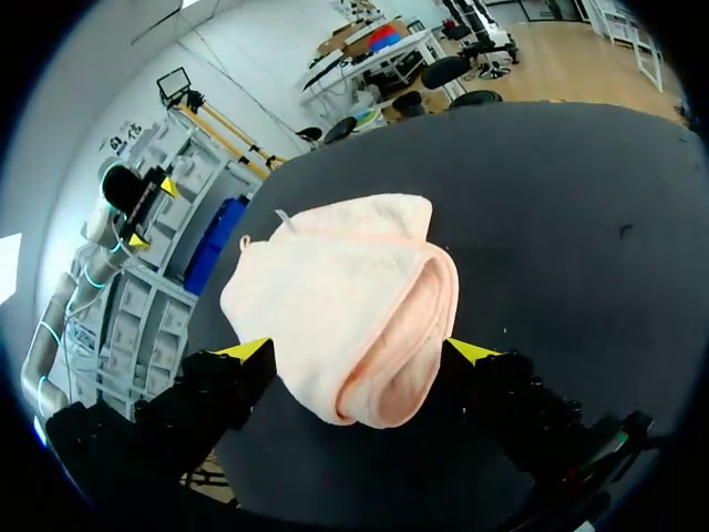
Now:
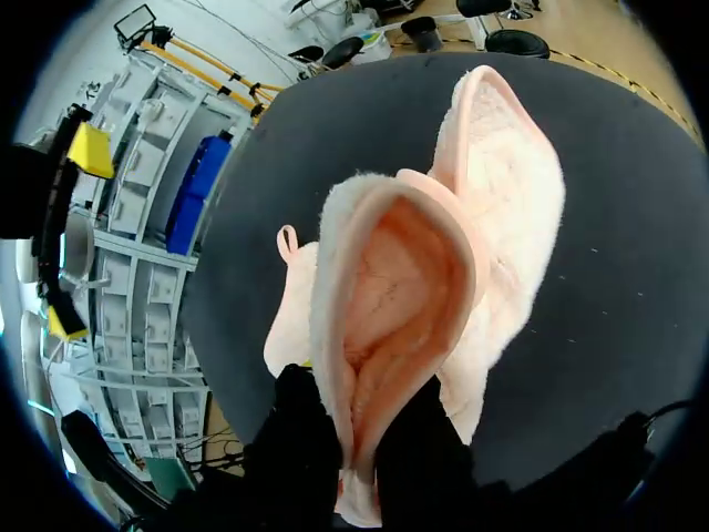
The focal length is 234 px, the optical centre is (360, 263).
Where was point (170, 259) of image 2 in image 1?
[185, 297]
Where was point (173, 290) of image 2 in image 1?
[183, 325]
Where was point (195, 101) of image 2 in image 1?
[220, 165]
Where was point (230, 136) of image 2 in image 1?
[248, 201]
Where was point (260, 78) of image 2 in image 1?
[276, 151]
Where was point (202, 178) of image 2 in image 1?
[220, 233]
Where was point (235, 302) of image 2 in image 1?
hidden
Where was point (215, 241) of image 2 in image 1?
[219, 266]
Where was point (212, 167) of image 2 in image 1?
[229, 224]
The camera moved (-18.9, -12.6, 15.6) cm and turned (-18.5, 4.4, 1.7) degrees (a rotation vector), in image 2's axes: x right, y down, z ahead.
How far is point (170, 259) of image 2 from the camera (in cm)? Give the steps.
Same point in image 1: (185, 297)
Lens distortion: too large to triangulate
Depth ≈ 127.2 cm
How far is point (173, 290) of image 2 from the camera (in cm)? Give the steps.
Same point in image 1: (183, 325)
Lens distortion: too large to triangulate
Depth ≈ 135.8 cm
